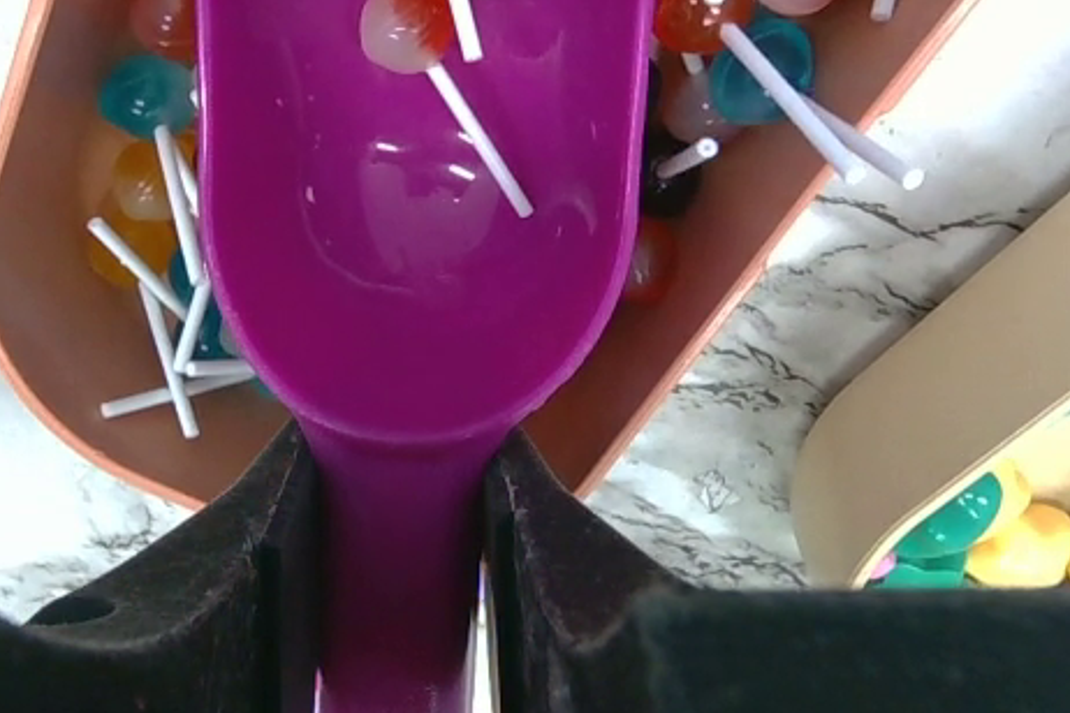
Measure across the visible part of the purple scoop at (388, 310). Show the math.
Actual span ≈ 5.1 cm
Edge pixels: (225, 310), (610, 310)
Apparent span = 610 − 225 = 385 px
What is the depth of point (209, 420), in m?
0.17
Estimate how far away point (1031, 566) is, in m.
0.18
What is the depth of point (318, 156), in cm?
13.6
